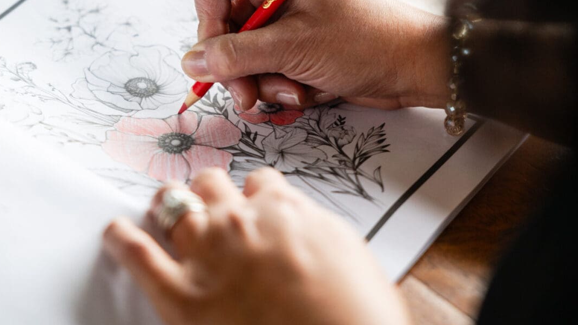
**Of the two, the coloring book page seen at <132, 87> and the silver ring seen at <176, 206>, which is closest to the camera?**
The silver ring.

**what depth is the beaded bracelet seen at <457, 69> at
(Unit: inches) No need to be exact.**
19 inches.

**What depth does the camera see the point at <70, 107> at? (Unit: inches) No need to be exact.**
19 inches.

**Could you work out the distance between the point at <70, 107> and the beaded bracelet seen at <457, 69>? (Unit: inches) No need to be exact.**
7 inches.

**The point at <129, 89> — depth? (Unit: inches) No need to be exact.**
20 inches.

**What distance is the point at <446, 99> from the camera at? (Unit: inches) No need to be exact.**
19 inches.

**Distance of the point at <491, 236> from the lens? (Unit: inches) No need to be exact.**
17 inches.

**What is the true 3D distance from the point at <491, 236> to the coloring book page seen at <132, 87>? (Unit: inches) No need to be exact.**
7 inches.

